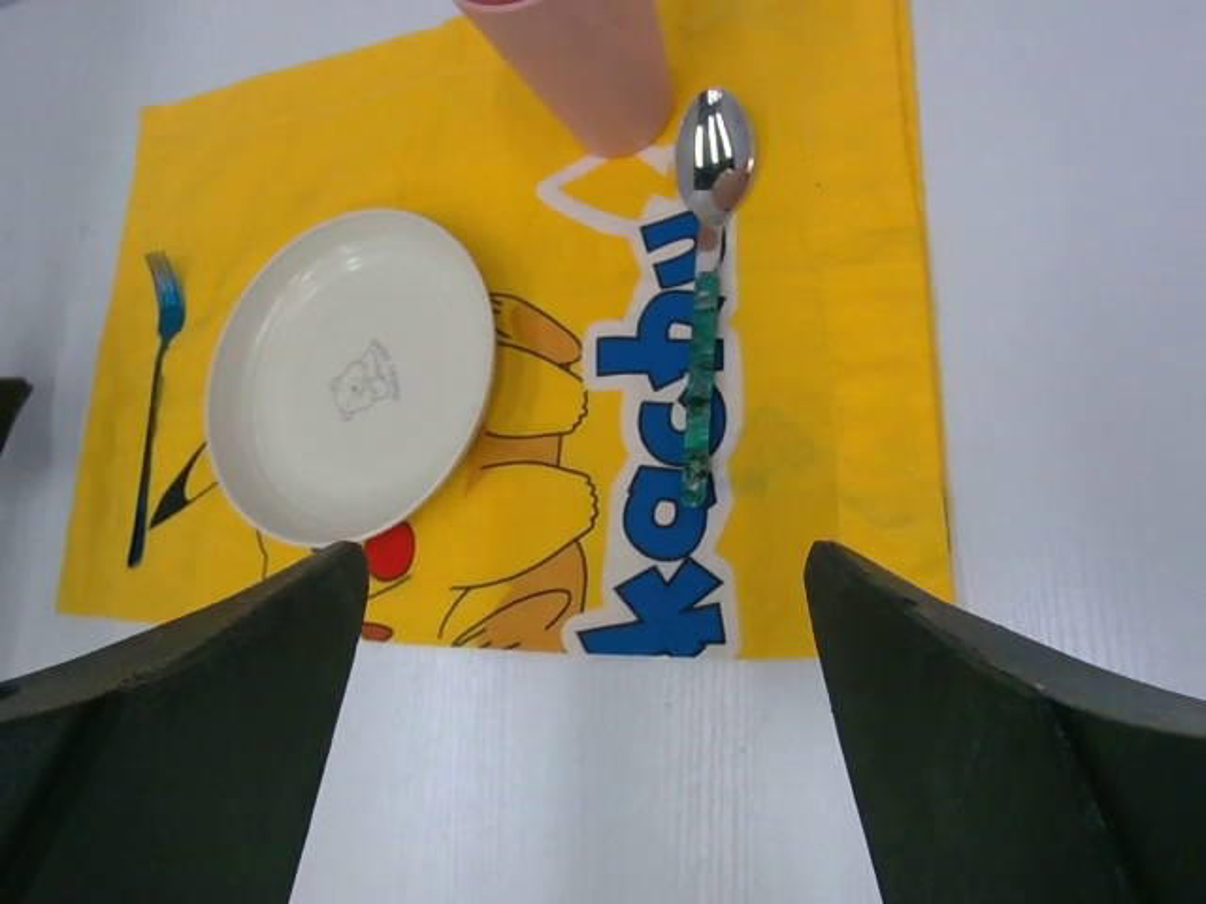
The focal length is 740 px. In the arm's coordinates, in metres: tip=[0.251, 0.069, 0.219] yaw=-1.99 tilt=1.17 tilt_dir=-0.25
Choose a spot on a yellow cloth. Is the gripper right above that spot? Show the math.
Yellow cloth: pixel (417, 123)
Where the gripper would land: (751, 613)
Offset right in the picture ~ -0.193 m
Offset up in the picture ~ 0.307 m
Picture right, in the arm's axes = (cos(yaw), sin(yaw)) = (cos(-1.99), sin(-1.99)) = (-0.407, -0.913)
Picture up, in the arm's axes = (-sin(yaw), cos(yaw)) = (0.913, -0.407)
Move = offset right * picture right + offset up * picture up = -0.193 * (-0.407, -0.913) + 0.307 * (0.913, -0.407) = (0.359, 0.051) m
Target = tip + move = (0.251, 0.069) + (0.359, 0.051) = (0.610, 0.120) m
Length of the move = sqrt(0.359**2 + 0.051**2) = 0.363 m
Lined up (within 0.02 m)? 0.363 >= 0.02, so no
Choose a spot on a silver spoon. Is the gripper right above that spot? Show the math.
Silver spoon: pixel (713, 149)
Where the gripper would land: (751, 613)
Offset right in the picture ~ -0.002 m
Offset up in the picture ~ 0.226 m
Picture right, in the arm's axes = (cos(yaw), sin(yaw)) = (cos(-1.99), sin(-1.99)) = (-0.407, -0.913)
Picture up, in the arm's axes = (-sin(yaw), cos(yaw)) = (0.913, -0.407)
Move = offset right * picture right + offset up * picture up = -0.002 * (-0.407, -0.913) + 0.226 * (0.913, -0.407) = (0.207, -0.090) m
Target = tip + move = (0.251, 0.069) + (0.207, -0.090) = (0.458, -0.021) m
Length of the move = sqrt(0.207**2 + (-0.090)**2) = 0.226 m
Lined up (within 0.02 m)? 0.226 >= 0.02, so no
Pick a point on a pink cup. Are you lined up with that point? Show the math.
Pink cup: pixel (588, 55)
Where the gripper would land: (751, 613)
Offset right in the picture ~ -0.046 m
Offset up in the picture ~ 0.242 m
Picture right, in the arm's axes = (cos(yaw), sin(yaw)) = (cos(-1.99), sin(-1.99)) = (-0.407, -0.913)
Picture up, in the arm's axes = (-sin(yaw), cos(yaw)) = (0.913, -0.407)
Move = offset right * picture right + offset up * picture up = -0.046 * (-0.407, -0.913) + 0.242 * (0.913, -0.407) = (0.240, -0.056) m
Target = tip + move = (0.251, 0.069) + (0.240, -0.056) = (0.491, 0.013) m
Length of the move = sqrt(0.240**2 + (-0.056)**2) = 0.246 m
Lined up (within 0.02 m)? 0.246 >= 0.02, so no
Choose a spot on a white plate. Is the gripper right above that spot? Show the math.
White plate: pixel (353, 358)
Where the gripper would land: (751, 613)
Offset right in the picture ~ -0.227 m
Offset up in the picture ~ 0.153 m
Picture right, in the arm's axes = (cos(yaw), sin(yaw)) = (cos(-1.99), sin(-1.99)) = (-0.407, -0.913)
Picture up, in the arm's axes = (-sin(yaw), cos(yaw)) = (0.913, -0.407)
Move = offset right * picture right + offset up * picture up = -0.227 * (-0.407, -0.913) + 0.153 * (0.913, -0.407) = (0.232, 0.145) m
Target = tip + move = (0.251, 0.069) + (0.232, 0.145) = (0.483, 0.214) m
Length of the move = sqrt(0.232**2 + 0.145**2) = 0.274 m
Lined up (within 0.02 m)? 0.274 >= 0.02, so no
